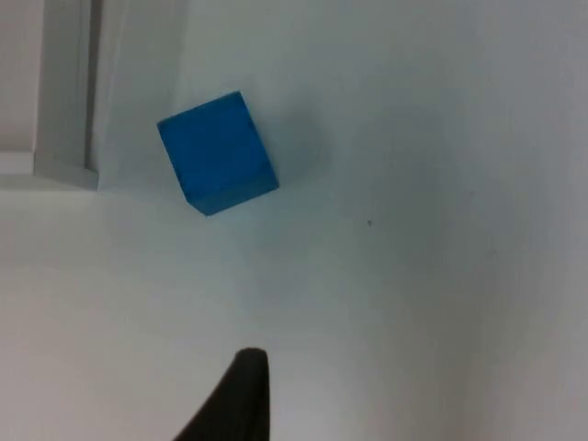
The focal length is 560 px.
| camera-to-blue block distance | 299 mm. |
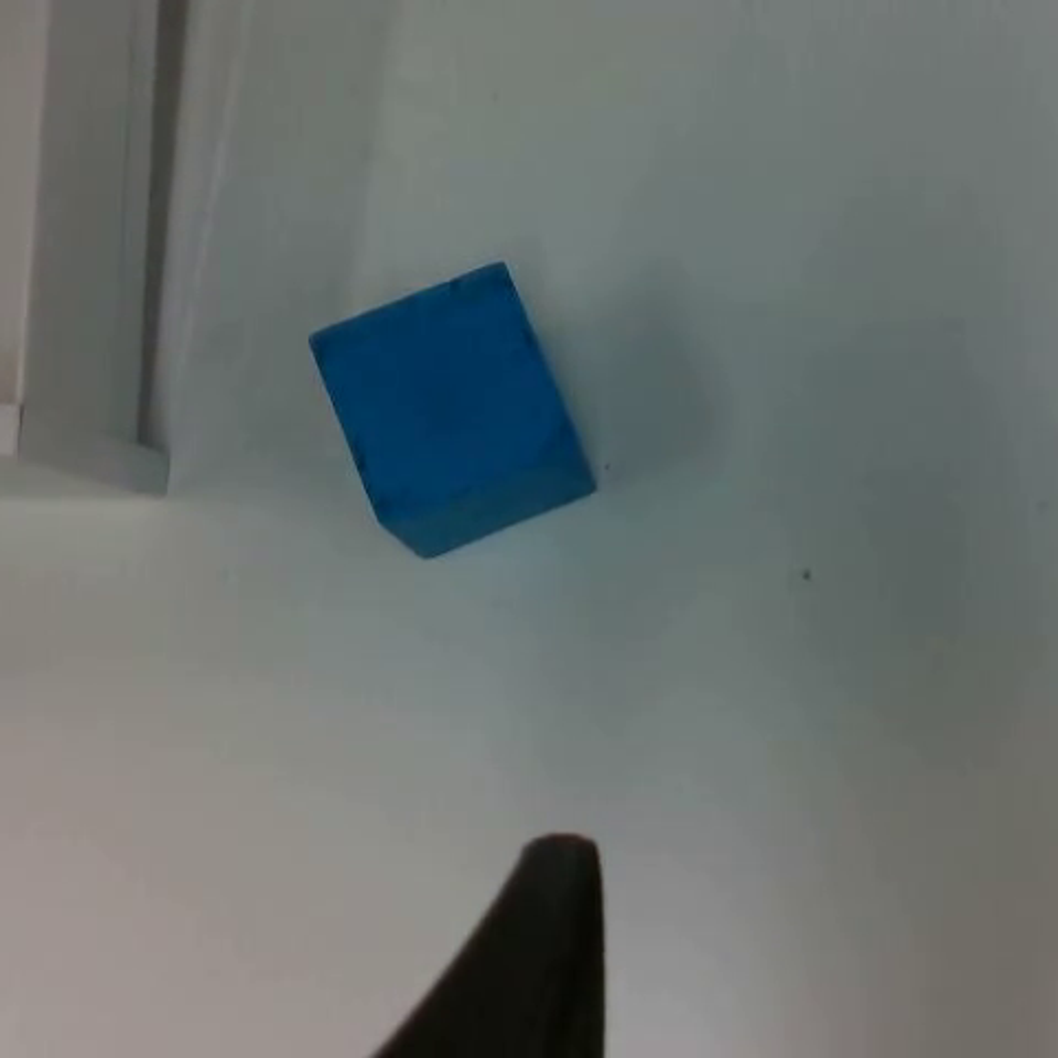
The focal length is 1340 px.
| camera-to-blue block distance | 307 mm. |
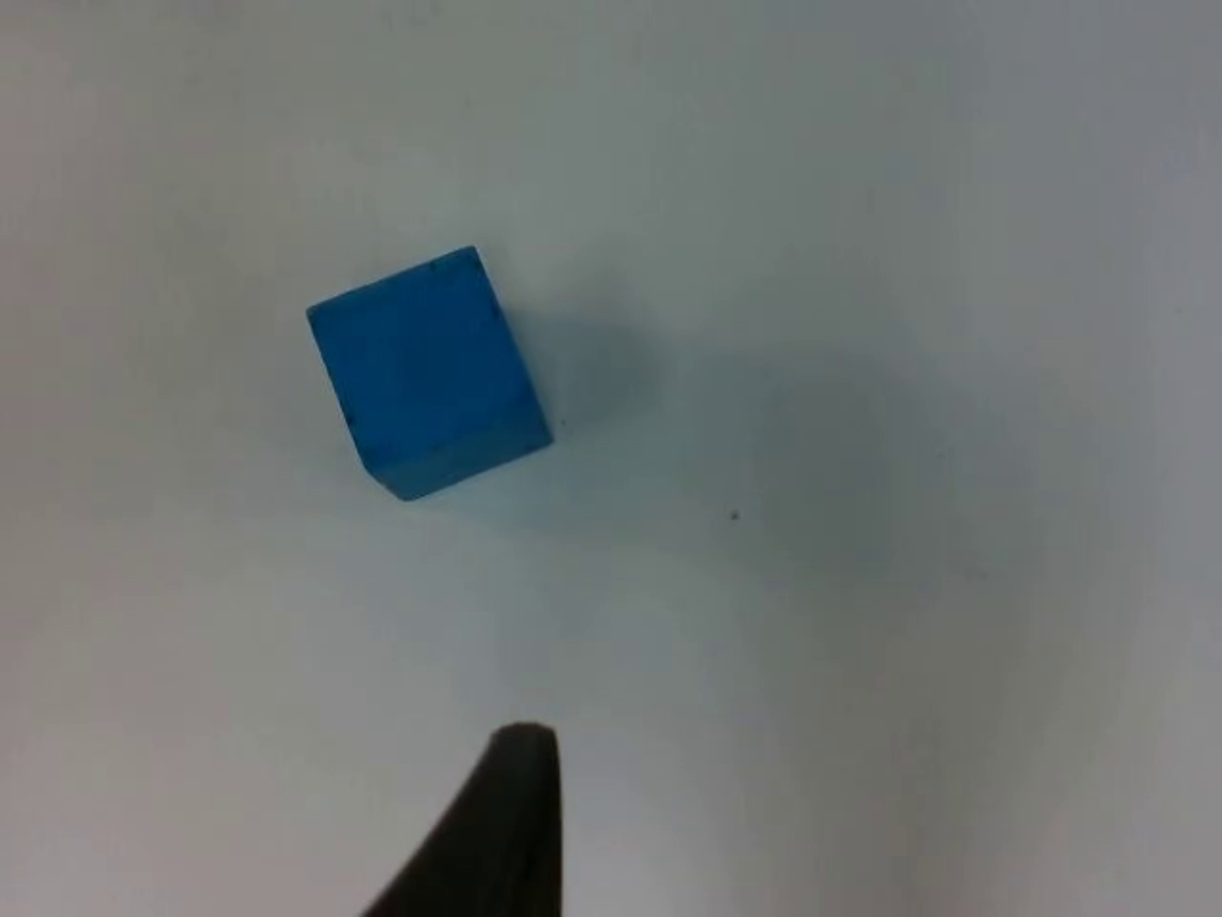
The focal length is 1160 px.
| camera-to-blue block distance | 308 mm. |
